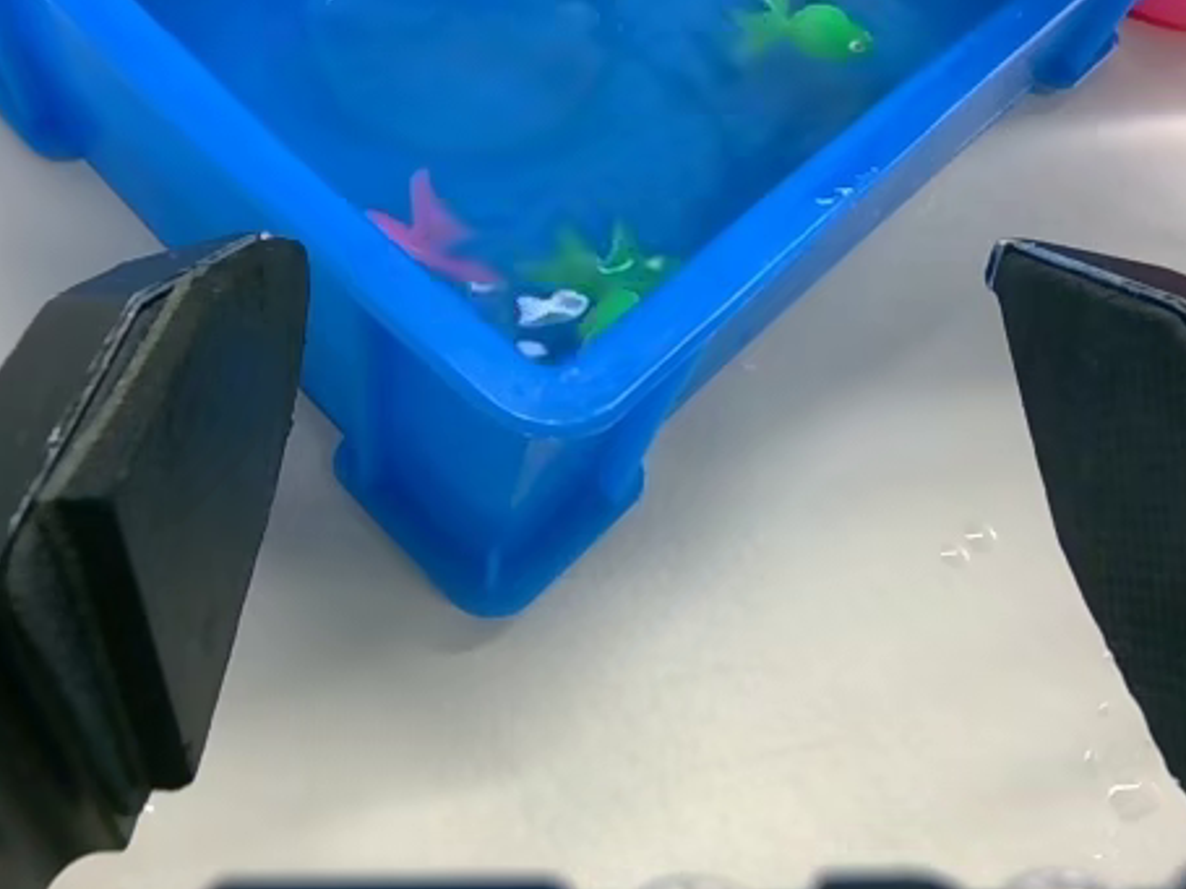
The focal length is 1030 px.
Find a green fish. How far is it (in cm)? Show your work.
Position in the image: (819, 29)
Opposite edges: (736, 15), (850, 20)
Size in the image = √((850 - 736)² + (20 - 15)²) = 114 px
Physical size ≈ 3.1 cm
Distance from the camera = focal length · physical size / size in the image = 1030 · 3.1 / 114 = 28.0 cm
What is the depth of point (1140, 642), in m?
0.076
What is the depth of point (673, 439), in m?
0.214
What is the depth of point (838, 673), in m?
0.198
